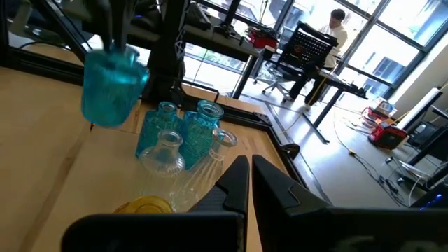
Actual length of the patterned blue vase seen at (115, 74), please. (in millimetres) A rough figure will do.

The maximum extent of the patterned blue vase seen at (115, 74) is roughly 92 millimeters.

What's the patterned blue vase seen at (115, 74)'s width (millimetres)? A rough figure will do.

Edge to edge, the patterned blue vase seen at (115, 74) spans 65 millimeters.

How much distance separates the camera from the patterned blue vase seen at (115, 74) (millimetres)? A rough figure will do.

From the look of it, the patterned blue vase seen at (115, 74) is 251 millimeters from the camera.

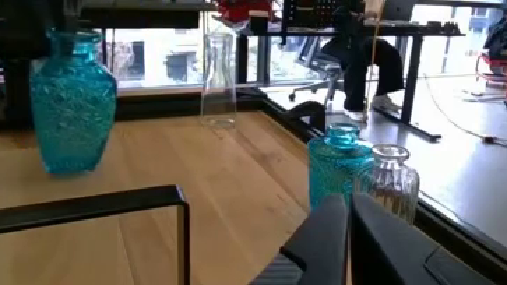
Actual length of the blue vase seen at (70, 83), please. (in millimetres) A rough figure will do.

The maximum extent of the blue vase seen at (70, 83) is roughly 130 millimeters.

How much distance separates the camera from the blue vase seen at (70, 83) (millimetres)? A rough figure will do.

From the look of it, the blue vase seen at (70, 83) is 402 millimeters from the camera.

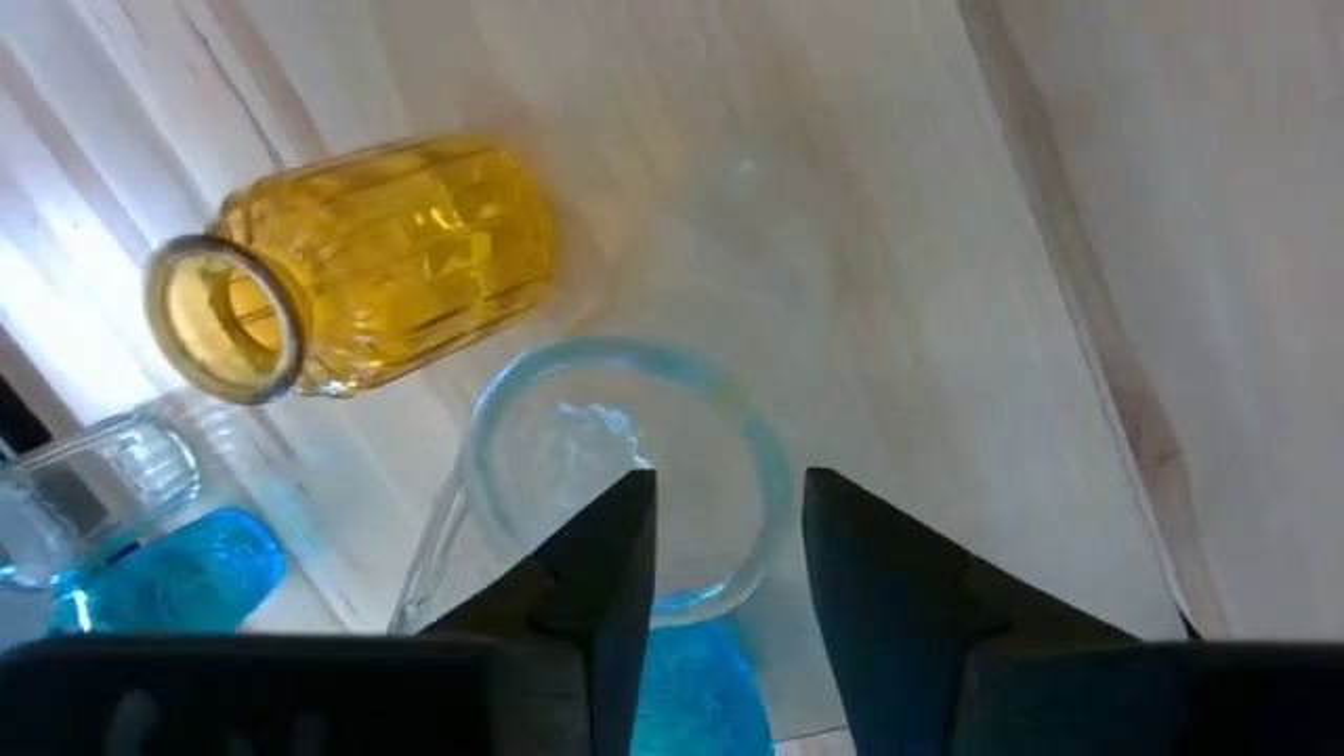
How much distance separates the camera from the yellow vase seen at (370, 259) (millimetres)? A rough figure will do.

From the look of it, the yellow vase seen at (370, 259) is 152 millimeters from the camera.

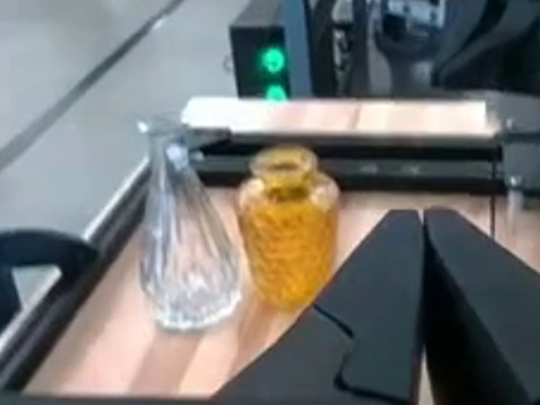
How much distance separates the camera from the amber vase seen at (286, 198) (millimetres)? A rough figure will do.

From the look of it, the amber vase seen at (286, 198) is 529 millimeters from the camera.

